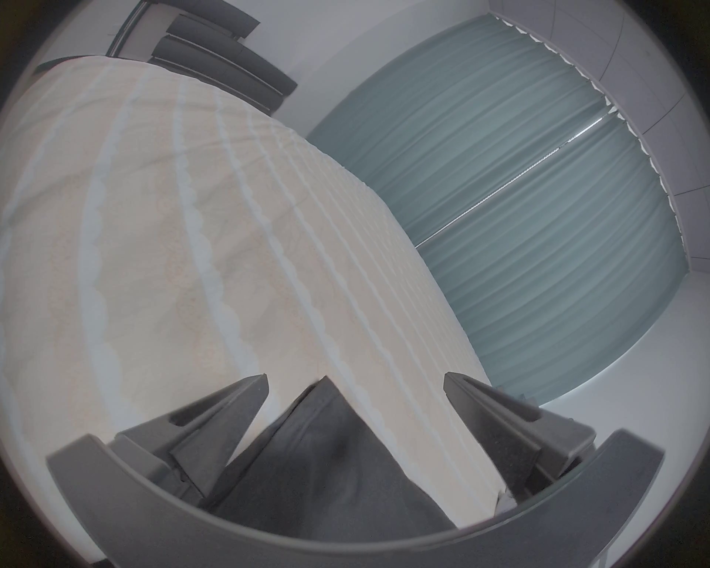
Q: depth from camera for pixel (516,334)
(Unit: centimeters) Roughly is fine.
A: roughly 112 cm
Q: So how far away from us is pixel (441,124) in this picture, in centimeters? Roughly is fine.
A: roughly 114 cm
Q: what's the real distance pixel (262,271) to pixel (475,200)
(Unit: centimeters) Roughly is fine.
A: roughly 148 cm
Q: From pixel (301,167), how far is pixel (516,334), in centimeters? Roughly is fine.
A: roughly 162 cm
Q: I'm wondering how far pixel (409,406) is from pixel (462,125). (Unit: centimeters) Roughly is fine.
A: roughly 177 cm
